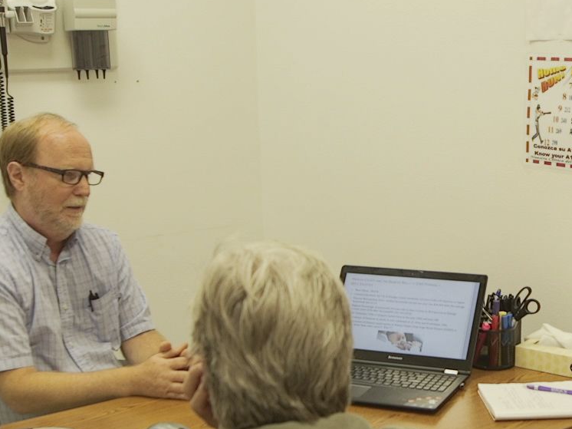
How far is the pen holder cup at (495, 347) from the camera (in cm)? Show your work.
Endpoints: (477, 341), (521, 341)
Physical span ≈ 10.9 cm
Apparent span = 521 − 477 = 44 px
Focal length ≈ 1010 px
Depth = focal length × physical span / apparent span = 1010 × 10.9 / 44 = 250.2 cm
